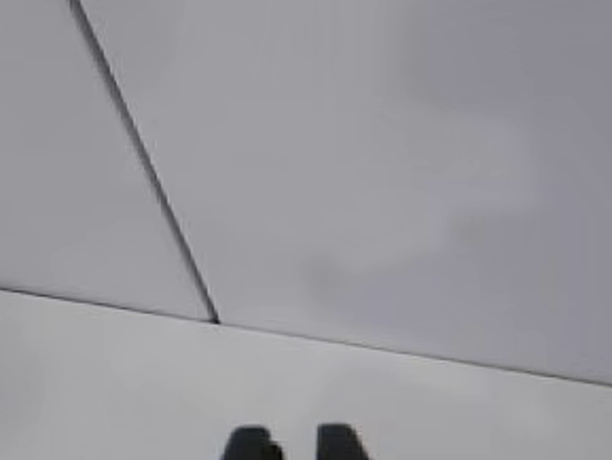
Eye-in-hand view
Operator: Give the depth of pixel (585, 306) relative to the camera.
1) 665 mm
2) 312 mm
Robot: 2
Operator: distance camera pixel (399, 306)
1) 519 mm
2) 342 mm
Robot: 2
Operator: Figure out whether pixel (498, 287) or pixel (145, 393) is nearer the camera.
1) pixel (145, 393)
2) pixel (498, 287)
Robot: 2
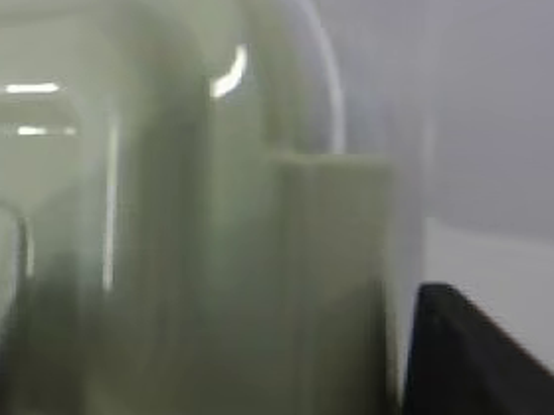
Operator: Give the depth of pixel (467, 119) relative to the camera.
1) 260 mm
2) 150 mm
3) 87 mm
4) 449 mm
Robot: 2
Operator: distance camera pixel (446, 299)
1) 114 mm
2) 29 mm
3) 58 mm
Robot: 1
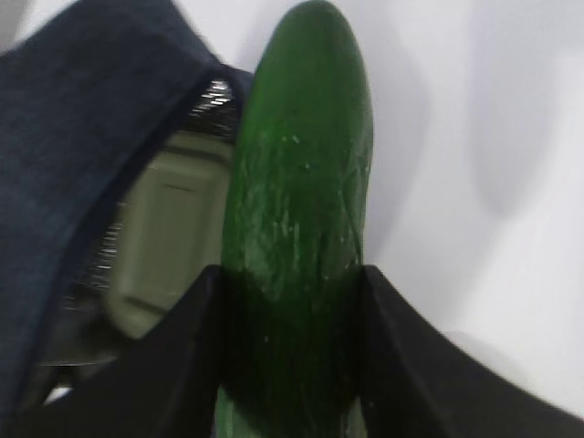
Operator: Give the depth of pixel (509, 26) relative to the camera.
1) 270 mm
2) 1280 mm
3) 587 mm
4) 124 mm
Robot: 1
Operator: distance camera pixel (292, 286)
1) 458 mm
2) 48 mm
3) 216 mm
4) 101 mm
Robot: 4
